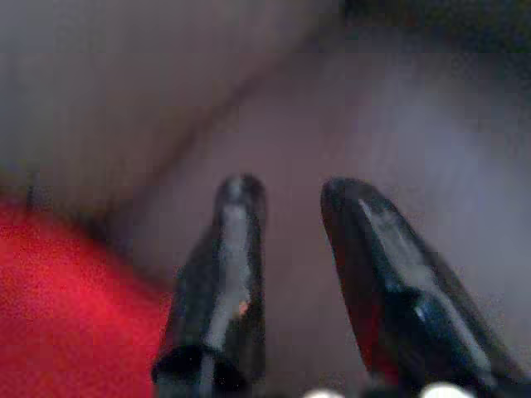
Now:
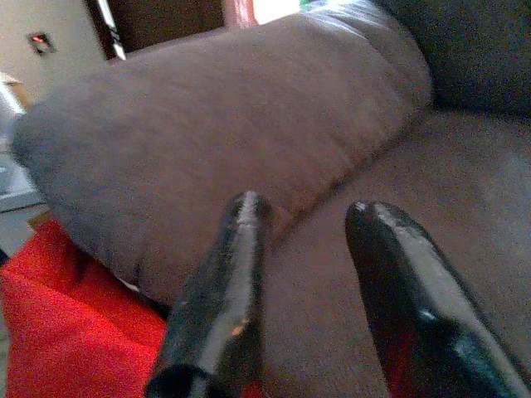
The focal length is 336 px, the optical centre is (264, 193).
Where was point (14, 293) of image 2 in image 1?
out of view
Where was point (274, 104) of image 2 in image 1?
out of view
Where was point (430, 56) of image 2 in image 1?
out of view
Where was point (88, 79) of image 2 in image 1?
out of view
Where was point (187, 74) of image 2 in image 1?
out of view
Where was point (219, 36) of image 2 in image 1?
out of view
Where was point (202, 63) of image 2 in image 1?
out of view
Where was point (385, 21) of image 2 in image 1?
out of view
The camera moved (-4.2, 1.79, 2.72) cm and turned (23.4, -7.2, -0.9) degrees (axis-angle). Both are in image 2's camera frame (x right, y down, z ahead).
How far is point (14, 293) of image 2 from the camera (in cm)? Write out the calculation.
Match in image 1: out of view, so can't triangulate
Estimated depth ~ 25.5 cm
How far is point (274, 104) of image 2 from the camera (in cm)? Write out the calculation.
Match in image 1: out of view, so can't triangulate
Estimated depth ~ 33.1 cm
